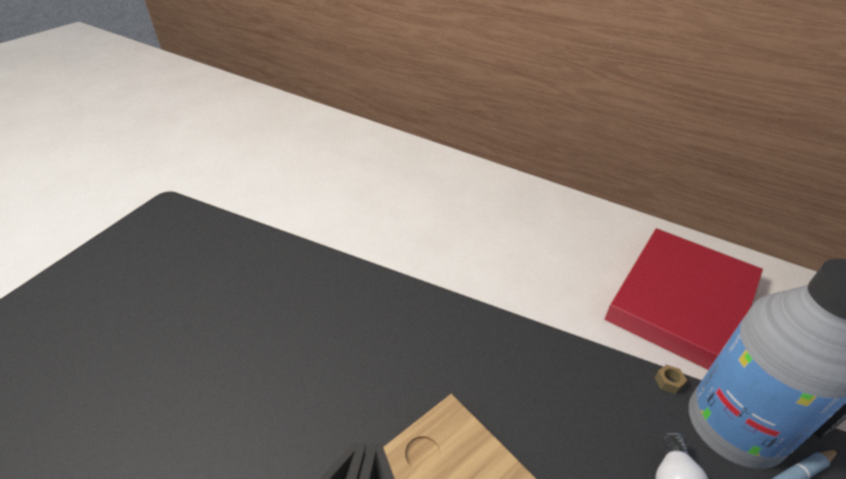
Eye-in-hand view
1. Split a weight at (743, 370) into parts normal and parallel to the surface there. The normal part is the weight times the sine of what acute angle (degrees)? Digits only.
0
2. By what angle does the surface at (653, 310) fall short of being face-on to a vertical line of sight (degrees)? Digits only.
0
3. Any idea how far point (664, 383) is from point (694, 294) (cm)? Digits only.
8.6
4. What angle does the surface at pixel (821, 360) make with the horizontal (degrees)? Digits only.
58
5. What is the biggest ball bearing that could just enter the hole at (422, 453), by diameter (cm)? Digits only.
2.1
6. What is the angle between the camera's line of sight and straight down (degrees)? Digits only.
49
